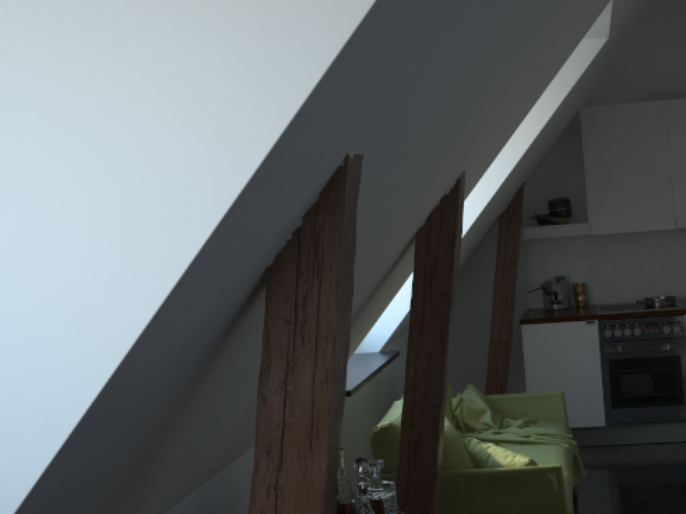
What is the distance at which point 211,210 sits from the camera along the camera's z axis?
6.20 ft

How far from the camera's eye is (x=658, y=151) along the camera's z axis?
28.1 feet

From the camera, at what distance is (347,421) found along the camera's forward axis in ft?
19.7

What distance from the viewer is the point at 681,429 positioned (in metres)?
8.41

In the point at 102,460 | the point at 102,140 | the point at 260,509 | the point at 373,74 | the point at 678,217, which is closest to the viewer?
the point at 102,140

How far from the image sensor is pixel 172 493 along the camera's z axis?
340cm

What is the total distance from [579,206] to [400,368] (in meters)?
2.29

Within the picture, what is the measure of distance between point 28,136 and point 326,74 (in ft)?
1.56

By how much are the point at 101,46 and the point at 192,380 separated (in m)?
0.86

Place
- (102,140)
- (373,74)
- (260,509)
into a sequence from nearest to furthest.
(102,140)
(373,74)
(260,509)

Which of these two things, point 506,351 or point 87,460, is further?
point 506,351

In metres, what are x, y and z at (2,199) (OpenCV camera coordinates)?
(-0.53, -0.09, 1.96)

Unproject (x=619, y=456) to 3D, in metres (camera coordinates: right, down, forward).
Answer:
(1.83, 1.32, 8.15)

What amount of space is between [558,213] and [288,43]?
23.8 feet

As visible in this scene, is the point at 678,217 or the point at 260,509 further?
the point at 678,217

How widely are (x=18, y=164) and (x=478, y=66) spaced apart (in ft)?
4.95

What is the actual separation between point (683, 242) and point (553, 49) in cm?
486

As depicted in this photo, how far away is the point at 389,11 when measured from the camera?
6.36ft

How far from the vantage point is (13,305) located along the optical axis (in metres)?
1.96

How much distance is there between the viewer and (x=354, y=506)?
3886 millimetres

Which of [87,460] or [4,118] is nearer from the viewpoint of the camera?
[4,118]

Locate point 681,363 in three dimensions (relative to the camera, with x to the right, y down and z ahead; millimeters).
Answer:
(2300, 727, 8338)

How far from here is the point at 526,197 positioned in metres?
9.23
